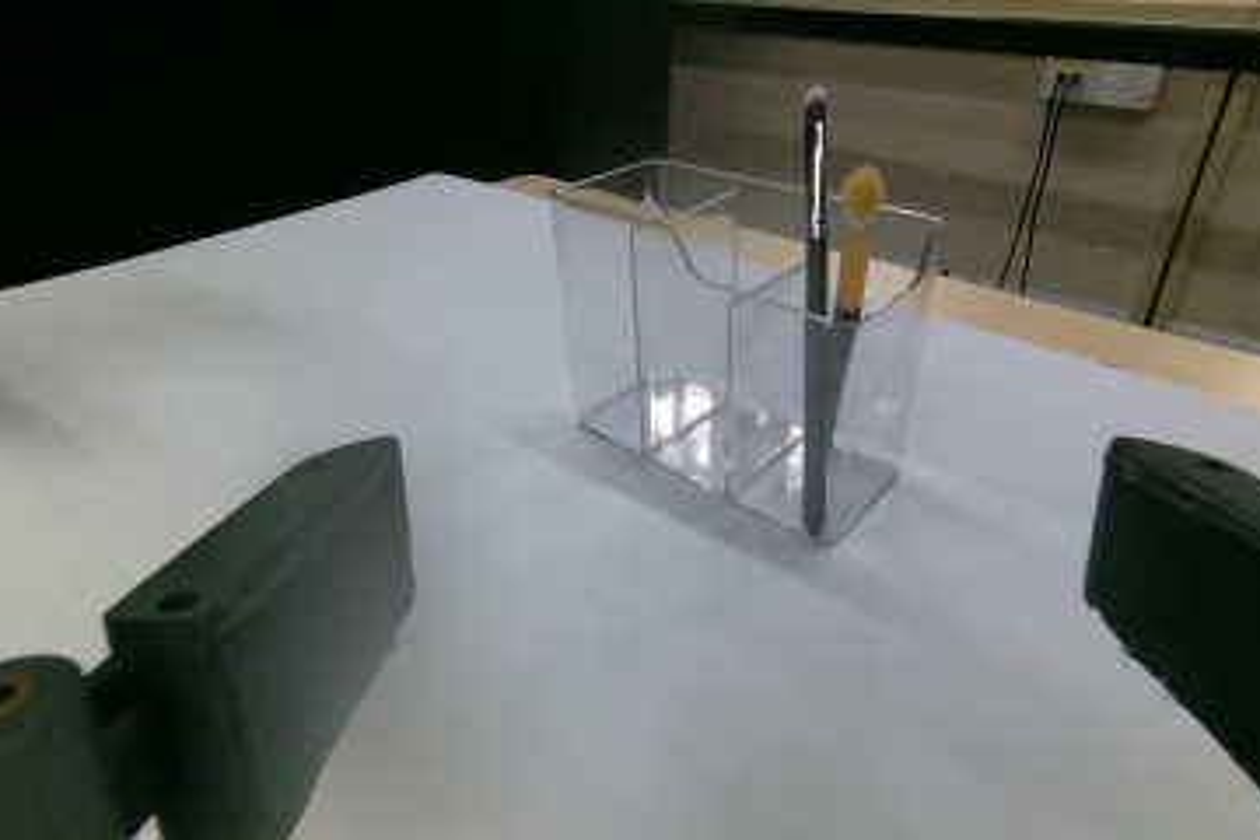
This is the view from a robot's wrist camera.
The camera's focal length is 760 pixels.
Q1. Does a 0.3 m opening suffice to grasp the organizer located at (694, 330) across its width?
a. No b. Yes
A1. b

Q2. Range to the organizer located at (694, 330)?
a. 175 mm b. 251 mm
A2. b

